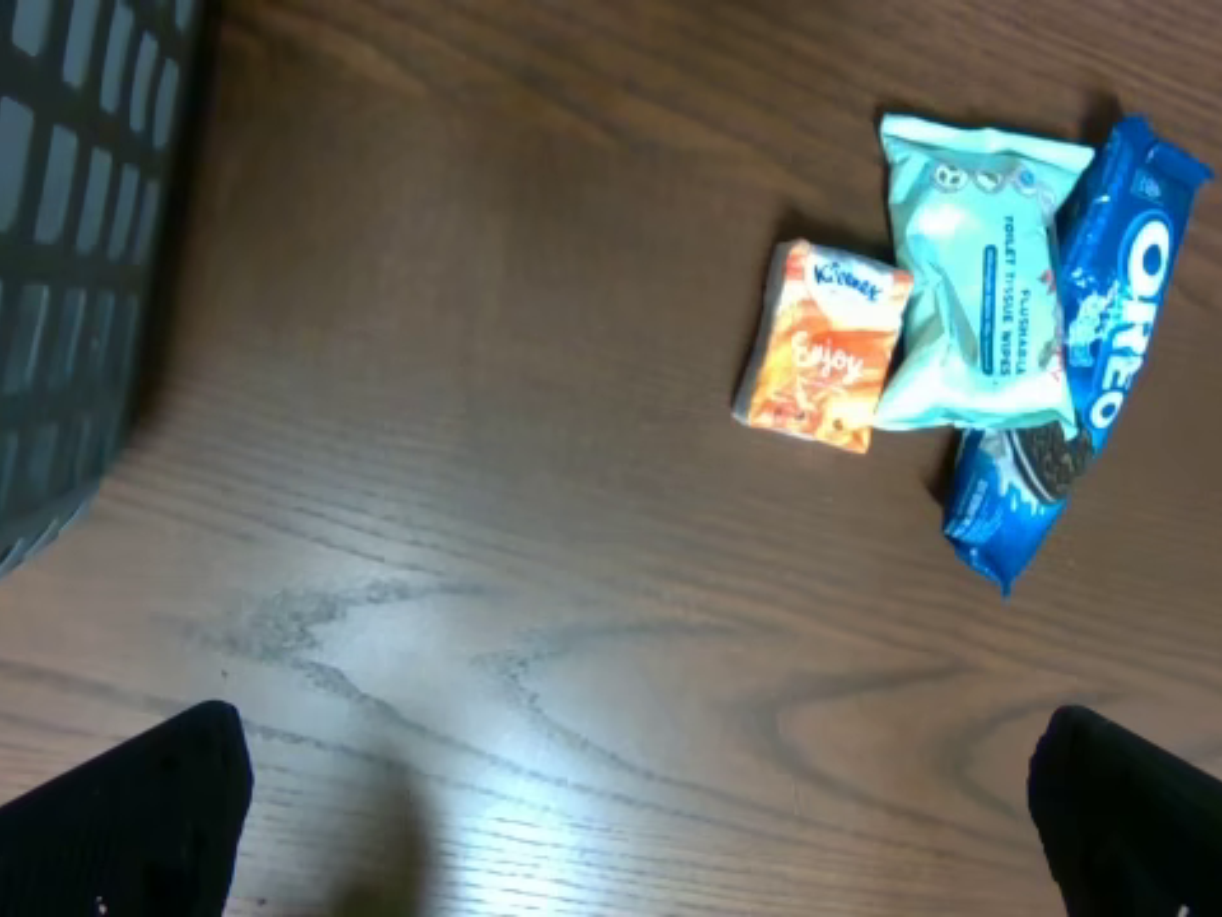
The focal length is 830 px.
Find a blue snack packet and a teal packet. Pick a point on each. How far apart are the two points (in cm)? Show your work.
Blue snack packet: at (1022, 467), depth ≈ 33.3 cm
Teal packet: at (981, 182), depth ≈ 31.0 cm
Gap in the image plane ≈ 11.1 cm
Depth gap = 33.3 - 31.0 = 2.3 cm
Straight-line distance = sqrt(gap in the image plane^2 + depth gap^2) = sqrt(11.1^2 + 2.3^2) = 11.3 cm
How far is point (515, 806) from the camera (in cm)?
34.9
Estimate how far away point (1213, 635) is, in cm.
39.3
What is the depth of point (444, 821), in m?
0.344
